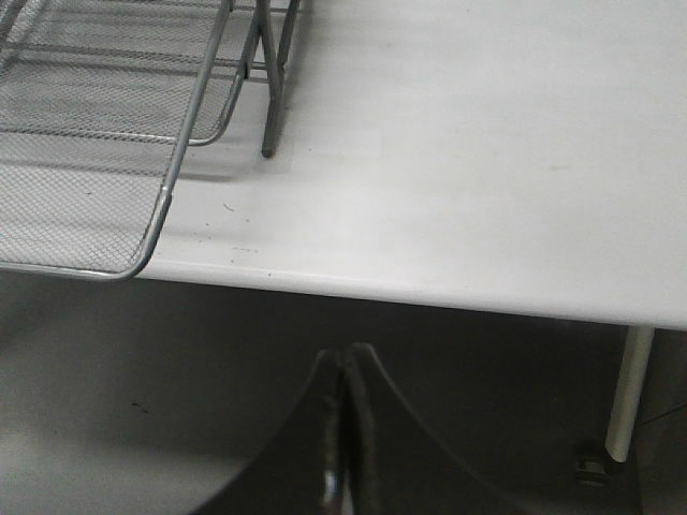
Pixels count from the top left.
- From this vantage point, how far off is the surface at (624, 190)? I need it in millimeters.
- 425 mm
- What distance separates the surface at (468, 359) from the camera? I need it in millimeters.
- 1028 mm
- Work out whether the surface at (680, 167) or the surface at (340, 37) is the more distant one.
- the surface at (340, 37)
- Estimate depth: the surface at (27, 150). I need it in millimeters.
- 468 mm
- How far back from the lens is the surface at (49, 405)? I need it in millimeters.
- 1078 mm
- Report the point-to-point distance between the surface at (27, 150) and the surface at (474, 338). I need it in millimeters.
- 829 mm
